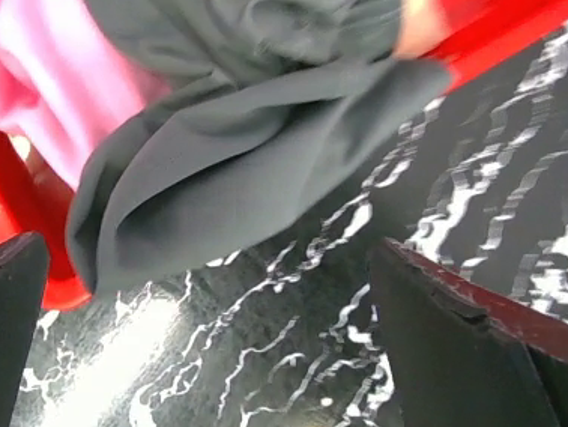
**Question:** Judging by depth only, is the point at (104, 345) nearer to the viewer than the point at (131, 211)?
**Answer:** nope

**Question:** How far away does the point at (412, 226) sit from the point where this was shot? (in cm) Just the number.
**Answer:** 41.6

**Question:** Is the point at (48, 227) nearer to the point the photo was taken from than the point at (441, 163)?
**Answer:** yep

